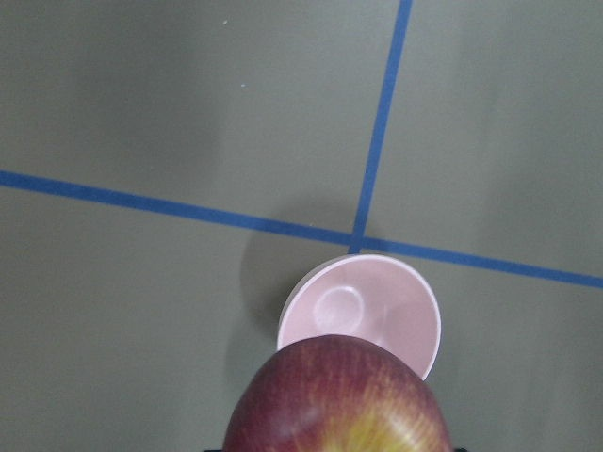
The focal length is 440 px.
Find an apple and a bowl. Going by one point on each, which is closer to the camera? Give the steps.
Apple: pixel (334, 393), depth ≈ 13.7 cm
Bowl: pixel (371, 297), depth ≈ 35.6 cm
Comparison: 13.7 < 35.6
Closer to the camera: apple
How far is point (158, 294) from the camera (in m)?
0.324
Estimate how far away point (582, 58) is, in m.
0.377
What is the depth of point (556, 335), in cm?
41.7
